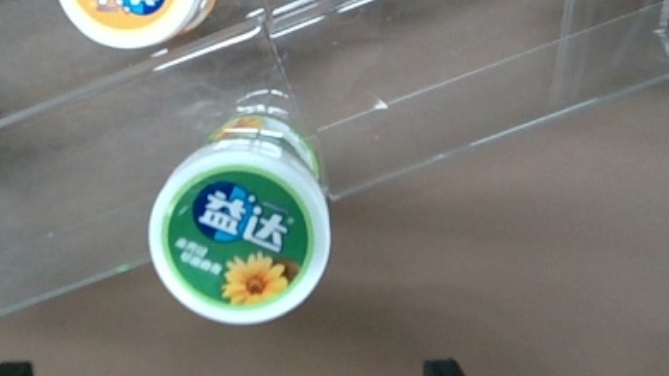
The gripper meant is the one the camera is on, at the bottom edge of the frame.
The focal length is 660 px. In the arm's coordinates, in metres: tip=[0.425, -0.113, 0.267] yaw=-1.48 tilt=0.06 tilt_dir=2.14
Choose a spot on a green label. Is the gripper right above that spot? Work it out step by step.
Green label: at (237, 225)
Where the gripper would land: (253, 293)
Error right in the image: about -0.004 m
Error up in the image: about 0.021 m
Image right, in the arm's axes = (cos(yaw), sin(yaw)) = (cos(-1.48), sin(-1.48)) = (0.091, -0.996)
Image up, in the arm's axes = (-sin(yaw), cos(yaw)) = (0.996, 0.091)
Move = error right * image right + error up * image up = -0.004 * (0.091, -0.996) + 0.021 * (0.996, 0.091) = (0.021, 0.006) m
Target = tip + move = (0.425, -0.113) + (0.021, 0.006) = (0.446, -0.107) m
Length of the move = sqrt(0.021^2 + 0.006^2) = 0.022 m
Lined up (within 0.02 m)? 0.022 >= 0.02, so no
